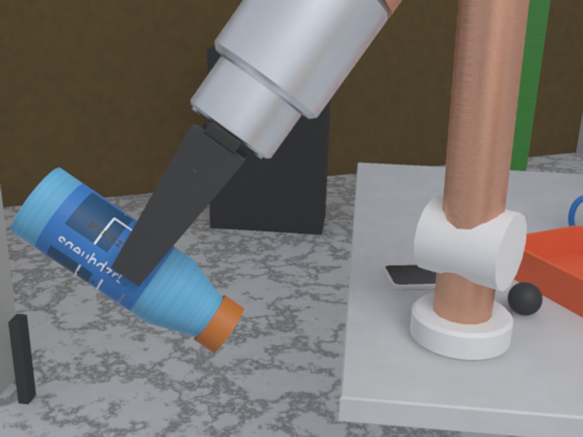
Q: What distance separates the ball at (525, 298) from the camera?
A: 0.87 m.
Q: Give the depth of the point at (40, 7) relative to the camera.
A: 3.56 m.
Q: the depth at the bottle at (97, 244)?
A: 0.36 m.
Q: How much farther away does the point at (299, 276) sit than the point at (306, 391)?
A: 0.83 m.
Q: Find out if the point at (391, 38) is farther than 2 m from the camera
A: Yes.
Q: closer to camera: the point at (290, 250) or the point at (519, 131)?
A: The point at (519, 131).
